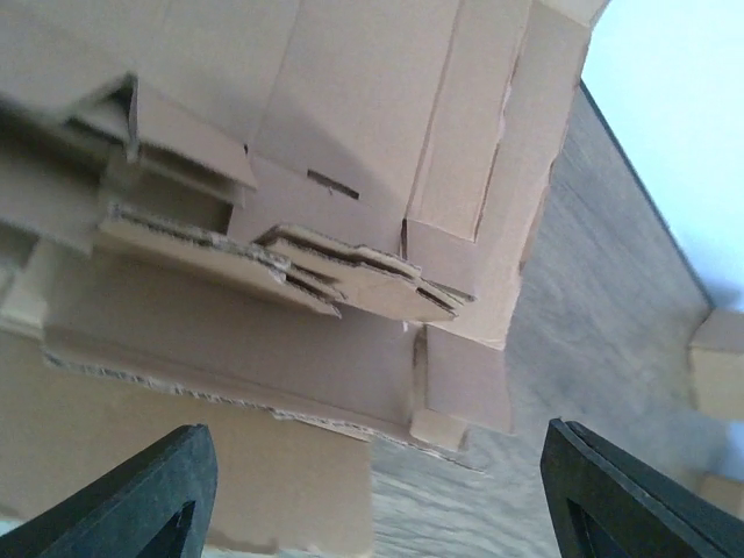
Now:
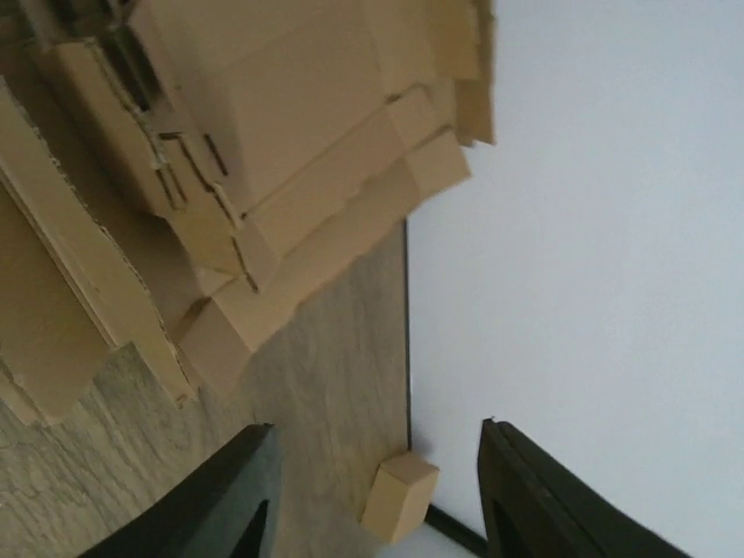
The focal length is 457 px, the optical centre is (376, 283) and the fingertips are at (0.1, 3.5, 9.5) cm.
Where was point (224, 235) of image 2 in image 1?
[405, 291]
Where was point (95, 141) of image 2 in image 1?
[216, 279]
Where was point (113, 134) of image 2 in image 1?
[220, 268]
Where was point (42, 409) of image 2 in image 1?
[350, 555]
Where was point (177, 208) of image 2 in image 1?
[334, 296]
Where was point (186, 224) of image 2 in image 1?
[355, 295]
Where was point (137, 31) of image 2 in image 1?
[157, 139]
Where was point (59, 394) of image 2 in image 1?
[356, 527]
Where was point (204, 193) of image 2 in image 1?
[351, 269]
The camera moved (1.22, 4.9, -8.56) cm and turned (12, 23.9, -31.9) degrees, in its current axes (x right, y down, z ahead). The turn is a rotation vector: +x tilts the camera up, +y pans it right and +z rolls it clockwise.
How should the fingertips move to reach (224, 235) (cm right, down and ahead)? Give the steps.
In image 1: (405, 291)
Lens distortion: small
Without the rotation = (405, 291) rotated by (-12, -23.9, 31.9) degrees = (177, 348)
Disparity in y = 348 - 235 = 113 px
Pixels from centre = 348 - 283 = 65 px
Depth = (focal length × move down - pixels from centre × move ahead) / disparity = (457 × 4.9 - 65 × (-8.56)) / 113 = (2239.3 - (-556.4)) / 113 = 2795.7 / 113 = 24.7 cm
Right of the camera = (x - centre x) × depth / focal length = (224 - 376) × 24.7 / 457 = -8.2 cm
Down from the camera = (y - centre y) × depth / focal length = (235 - 283) × 24.7 / 457 = -2.6 cm
From the fingertips = (right, down, depth) - fingertips = (-8.2, -2.6, 24.7) - (0.1, 3.5, 9.5) = (-8.3, -6.1, 15.2) cm
Between the fingers? no
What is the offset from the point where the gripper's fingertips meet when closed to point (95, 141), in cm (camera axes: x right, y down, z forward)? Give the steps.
In image 1: (216, 279)
Lens distortion: small
Without the rotation = (216, 279) rotated by (-12, -23.9, 31.9) degrees = (-33, 213)
Disparity in x = -33 - 95 = -128 px
Pixels from centre = -33 - 376 = -409 px
Depth = (focal length × move right - pixels from centre × move ahead) / disparity = (457 × 1.22 - (-409) × (-8.56)) / (-128) = (557.54 - 3501.04) / (-128) = -2943.5 / (-128) = 23.0 cm
Right of the camera ≈ -14.3 cm
Down from the camera ≈ -7.2 cm
From the fingertips = (right, down, depth) - fingertips = (-14.3, -7.2, 23.0) - (0.1, 3.5, 9.5) = (-14.4, -10.7, 13.5) cm
Between the fingers? no
